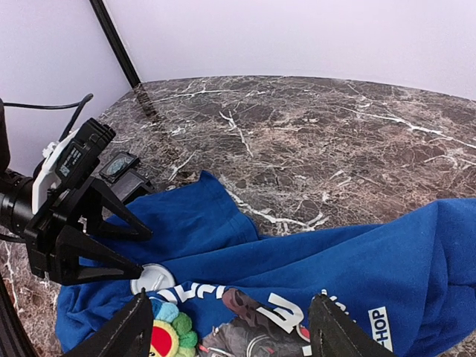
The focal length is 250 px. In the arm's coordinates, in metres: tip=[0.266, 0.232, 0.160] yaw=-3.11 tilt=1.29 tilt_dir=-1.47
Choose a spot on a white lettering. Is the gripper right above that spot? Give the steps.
White lettering: pixel (286, 320)
Going straight down, the gripper lands at: (266, 348)
Error right in the picture ≈ 0.017 m
Error up in the picture ≈ 0.015 m
Picture right, in the arm's axes = (cos(yaw), sin(yaw)) = (cos(-3.11), sin(-3.11)) = (-1.000, -0.032)
Picture up, in the arm's axes = (-sin(yaw), cos(yaw)) = (0.032, -1.000)
Move = error right × picture right + error up × picture up = 0.017 × (-1.000, -0.032) + 0.015 × (0.032, -1.000) = (-0.017, -0.016) m
Target = tip + move = (0.266, 0.232) + (-0.017, -0.016) = (0.249, 0.216) m
Length of the move = √((-0.017)² + (-0.016)²) = 0.023 m
Lined up (within 0.02 m)? 0.023 ≥ 0.02, so no
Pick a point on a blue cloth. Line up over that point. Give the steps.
Blue cloth: pixel (224, 248)
Going straight down, the gripper lands at: (266, 348)
Error right in the picture ≈ -0.033 m
Error up in the picture ≈ 0.096 m
Picture right, in the arm's axes = (cos(yaw), sin(yaw)) = (cos(-3.11), sin(-3.11)) = (-1.000, -0.032)
Picture up, in the arm's axes = (-sin(yaw), cos(yaw)) = (0.032, -1.000)
Move = error right × picture right + error up × picture up = -0.033 × (-1.000, -0.032) + 0.096 × (0.032, -1.000) = (0.036, -0.095) m
Target = tip + move = (0.266, 0.232) + (0.036, -0.095) = (0.302, 0.137) m
Length of the move = √(0.036² + (-0.095)²) = 0.102 m
Lined up already (within 0.02 m)? 0.102 ≥ 0.02, so no
